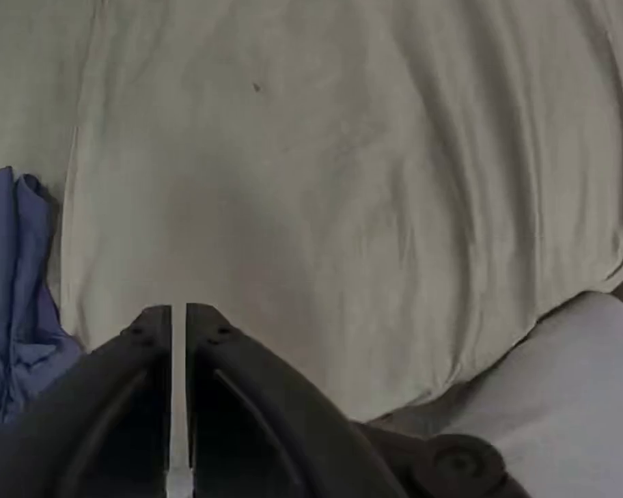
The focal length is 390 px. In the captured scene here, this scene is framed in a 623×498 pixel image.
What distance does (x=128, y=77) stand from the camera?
0.781ft

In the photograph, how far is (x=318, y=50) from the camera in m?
0.212

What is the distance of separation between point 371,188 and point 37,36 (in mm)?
373

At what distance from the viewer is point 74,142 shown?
0.236m

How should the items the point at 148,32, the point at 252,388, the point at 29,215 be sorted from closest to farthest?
the point at 252,388 < the point at 29,215 < the point at 148,32

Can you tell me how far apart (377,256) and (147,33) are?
9.20 inches

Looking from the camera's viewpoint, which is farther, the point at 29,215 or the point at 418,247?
the point at 29,215

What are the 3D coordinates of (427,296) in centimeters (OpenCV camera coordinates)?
(5.3, 2.3, 17.6)

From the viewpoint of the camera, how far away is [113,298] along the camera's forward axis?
203mm

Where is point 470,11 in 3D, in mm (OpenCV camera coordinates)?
(107, -129, 198)

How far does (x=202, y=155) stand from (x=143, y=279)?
3.12 inches

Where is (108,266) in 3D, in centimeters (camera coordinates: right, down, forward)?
(-11.7, 1.4, 20.8)

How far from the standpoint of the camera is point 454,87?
192mm

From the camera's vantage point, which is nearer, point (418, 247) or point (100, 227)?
point (418, 247)

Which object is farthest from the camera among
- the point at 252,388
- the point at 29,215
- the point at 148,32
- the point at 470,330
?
the point at 148,32

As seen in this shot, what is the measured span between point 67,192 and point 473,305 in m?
0.252

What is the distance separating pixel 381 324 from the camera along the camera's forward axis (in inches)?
6.97

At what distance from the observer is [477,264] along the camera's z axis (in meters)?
0.174

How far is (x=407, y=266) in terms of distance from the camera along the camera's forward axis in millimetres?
180

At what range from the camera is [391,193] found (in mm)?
188

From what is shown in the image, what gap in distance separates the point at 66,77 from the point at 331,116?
0.233 metres

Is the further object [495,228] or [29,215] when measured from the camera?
[29,215]

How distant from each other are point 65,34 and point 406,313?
368mm
